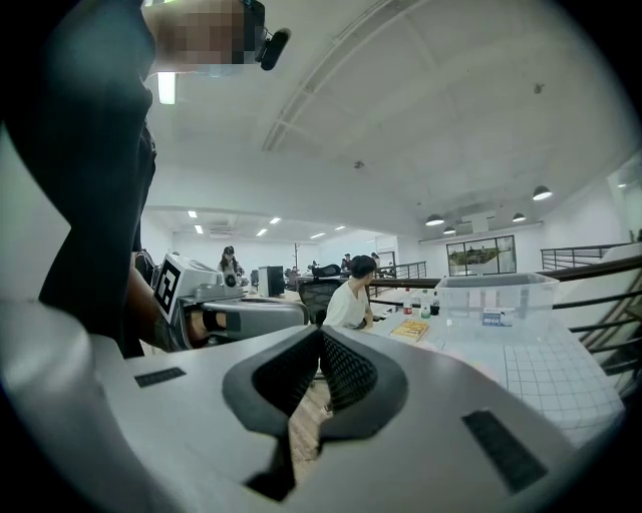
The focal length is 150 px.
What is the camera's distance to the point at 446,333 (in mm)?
588

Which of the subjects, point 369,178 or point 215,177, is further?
point 369,178

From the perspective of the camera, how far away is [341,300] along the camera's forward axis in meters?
1.084

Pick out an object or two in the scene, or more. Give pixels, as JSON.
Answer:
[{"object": "basket", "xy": [497, 298]}]

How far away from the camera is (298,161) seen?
2.801 metres

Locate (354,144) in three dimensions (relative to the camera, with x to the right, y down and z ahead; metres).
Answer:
(0.676, -2.195, 2.654)

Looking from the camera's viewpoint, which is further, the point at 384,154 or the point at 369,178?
the point at 369,178

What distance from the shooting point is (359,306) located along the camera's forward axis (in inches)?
44.20

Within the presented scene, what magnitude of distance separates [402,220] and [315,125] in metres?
4.424

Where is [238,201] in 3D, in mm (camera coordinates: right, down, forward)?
(-1385, -839, 2252)

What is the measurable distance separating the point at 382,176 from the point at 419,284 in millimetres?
3613

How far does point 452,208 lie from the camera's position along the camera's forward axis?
5172 mm

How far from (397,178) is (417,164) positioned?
27.89 inches

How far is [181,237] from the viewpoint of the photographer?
15.167 ft

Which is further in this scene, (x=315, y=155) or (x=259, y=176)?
(x=315, y=155)

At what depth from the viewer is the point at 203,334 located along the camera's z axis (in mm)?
138

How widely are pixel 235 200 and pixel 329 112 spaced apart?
2104mm

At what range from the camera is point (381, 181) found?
12.938 ft
